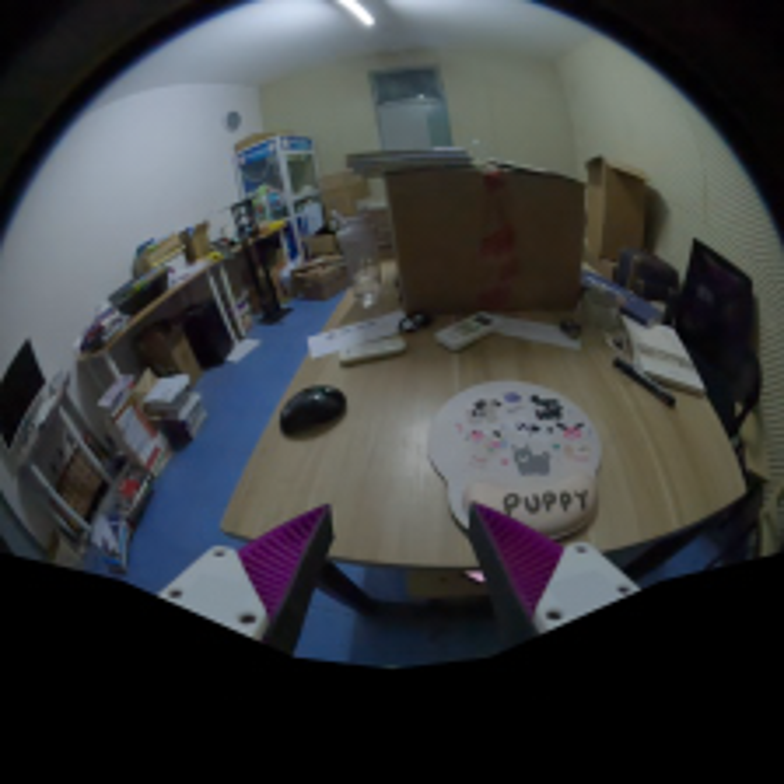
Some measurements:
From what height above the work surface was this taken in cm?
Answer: approx. 29.9 cm
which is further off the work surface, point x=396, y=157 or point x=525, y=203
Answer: point x=396, y=157
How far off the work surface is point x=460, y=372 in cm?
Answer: approx. 0.0 cm
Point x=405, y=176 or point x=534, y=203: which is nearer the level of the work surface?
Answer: point x=534, y=203
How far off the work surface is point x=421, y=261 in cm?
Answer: approx. 12.6 cm
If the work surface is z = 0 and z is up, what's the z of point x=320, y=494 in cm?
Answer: approx. 0.0 cm
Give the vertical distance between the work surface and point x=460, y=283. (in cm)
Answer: approx. 7.3 cm
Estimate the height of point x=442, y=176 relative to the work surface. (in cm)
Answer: approx. 29.9 cm
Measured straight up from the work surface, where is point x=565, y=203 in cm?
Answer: approx. 25.4 cm
